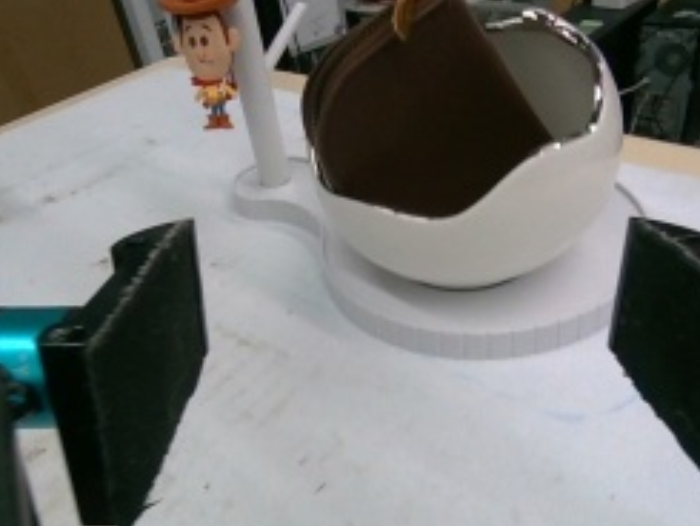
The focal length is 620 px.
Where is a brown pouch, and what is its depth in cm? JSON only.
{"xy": [421, 121], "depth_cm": 23.7}
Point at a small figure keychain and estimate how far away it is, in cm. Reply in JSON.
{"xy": [210, 41], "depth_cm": 31.2}
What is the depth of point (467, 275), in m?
0.256
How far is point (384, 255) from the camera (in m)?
0.263
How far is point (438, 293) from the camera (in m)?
0.283
